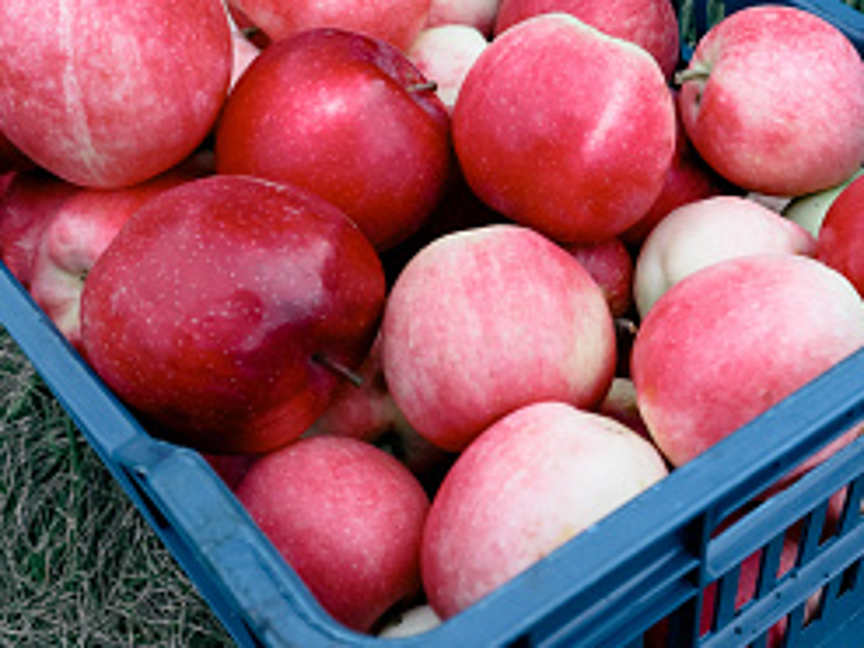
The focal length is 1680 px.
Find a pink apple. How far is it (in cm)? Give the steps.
Position in the image: (232, 309)
Endpoints: (89, 359), (379, 260)
Size in the image = sqrt((379 - 89)^2 + (359 - 260)^2) = 306 px
Physical size: about 8.0 cm
Depth = focal length * physical size / size in the image = 1680 * 8.0 / 306 = 43.9 cm
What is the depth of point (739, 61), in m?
0.519
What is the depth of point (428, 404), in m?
0.466
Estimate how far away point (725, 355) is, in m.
0.447
